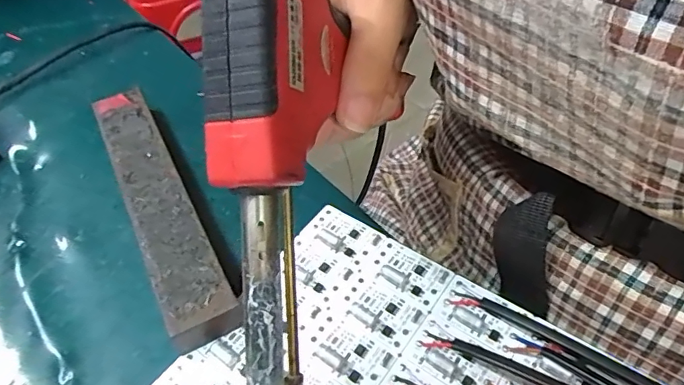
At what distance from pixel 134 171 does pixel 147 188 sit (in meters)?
0.018

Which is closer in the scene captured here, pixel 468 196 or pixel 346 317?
pixel 346 317

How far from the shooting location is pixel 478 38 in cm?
17.0

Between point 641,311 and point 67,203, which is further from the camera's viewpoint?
point 67,203

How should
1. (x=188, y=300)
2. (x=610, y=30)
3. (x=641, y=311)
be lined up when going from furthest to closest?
1. (x=188, y=300)
2. (x=641, y=311)
3. (x=610, y=30)

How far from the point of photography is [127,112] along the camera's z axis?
320 millimetres

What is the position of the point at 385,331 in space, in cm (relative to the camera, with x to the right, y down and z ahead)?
(2.0, 6.3, 23.0)

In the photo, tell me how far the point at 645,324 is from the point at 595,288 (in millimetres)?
22

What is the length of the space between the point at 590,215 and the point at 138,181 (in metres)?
0.227

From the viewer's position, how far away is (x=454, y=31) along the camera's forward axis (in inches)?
7.22

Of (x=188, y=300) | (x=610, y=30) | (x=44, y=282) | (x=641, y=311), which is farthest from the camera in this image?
(x=44, y=282)

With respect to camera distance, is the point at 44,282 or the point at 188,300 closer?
the point at 188,300

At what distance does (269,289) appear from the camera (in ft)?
0.555

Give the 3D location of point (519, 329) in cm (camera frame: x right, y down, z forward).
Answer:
(8.0, 6.2, 22.7)

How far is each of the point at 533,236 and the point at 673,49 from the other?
0.388ft

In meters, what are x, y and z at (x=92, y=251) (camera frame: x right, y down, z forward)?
(-0.133, 0.031, 0.270)

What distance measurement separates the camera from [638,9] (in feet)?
0.373

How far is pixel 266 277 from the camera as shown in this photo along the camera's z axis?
16.9 centimetres

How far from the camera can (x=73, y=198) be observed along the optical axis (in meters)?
0.297

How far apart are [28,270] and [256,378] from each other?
0.542 feet

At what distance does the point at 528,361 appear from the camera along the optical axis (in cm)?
21.6

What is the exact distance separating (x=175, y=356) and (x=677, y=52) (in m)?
0.215

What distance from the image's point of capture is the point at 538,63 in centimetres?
15.0
